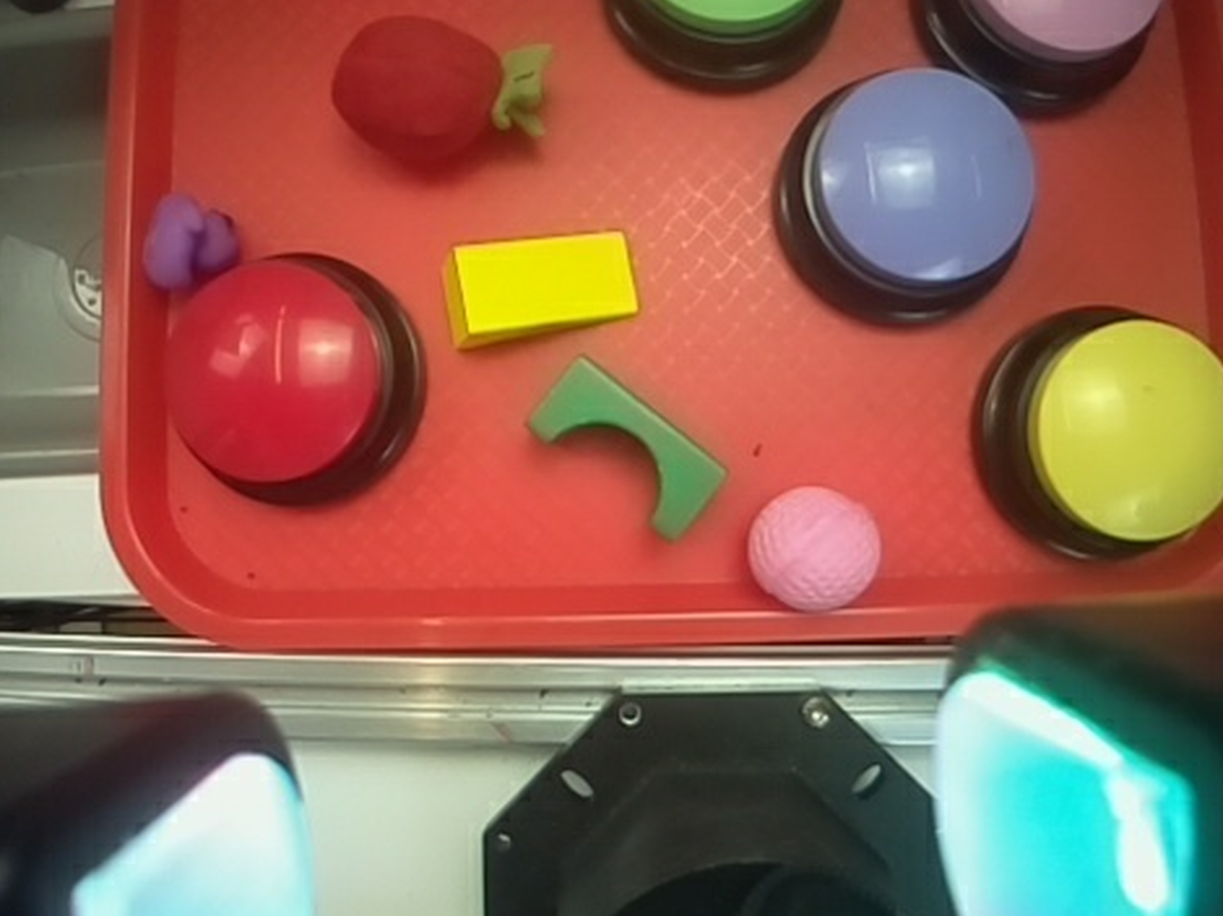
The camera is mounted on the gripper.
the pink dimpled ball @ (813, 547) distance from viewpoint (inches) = 11
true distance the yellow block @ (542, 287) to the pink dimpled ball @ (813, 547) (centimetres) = 12
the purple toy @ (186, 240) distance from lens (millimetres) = 282
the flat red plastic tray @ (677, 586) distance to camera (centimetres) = 29
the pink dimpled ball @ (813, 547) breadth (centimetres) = 4
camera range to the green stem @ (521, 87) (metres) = 0.28
